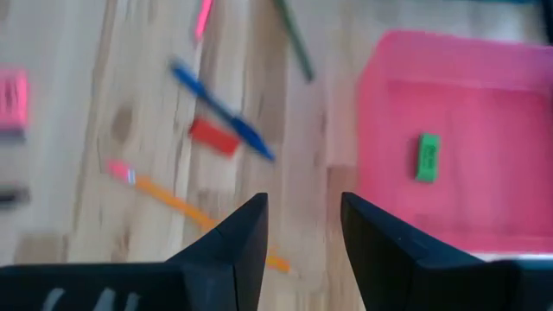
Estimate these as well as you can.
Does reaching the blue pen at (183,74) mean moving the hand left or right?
left
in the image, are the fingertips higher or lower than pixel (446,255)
higher
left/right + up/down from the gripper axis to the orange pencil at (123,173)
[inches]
6.1 in left, 1.8 in down
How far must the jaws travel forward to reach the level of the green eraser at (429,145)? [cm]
about 17.9 cm
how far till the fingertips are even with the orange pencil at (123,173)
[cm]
about 13.5 cm
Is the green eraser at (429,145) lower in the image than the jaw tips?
no
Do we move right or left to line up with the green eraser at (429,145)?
right
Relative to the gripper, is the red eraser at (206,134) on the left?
yes
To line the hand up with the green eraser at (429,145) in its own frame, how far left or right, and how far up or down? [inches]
5.5 in right, 1.4 in down
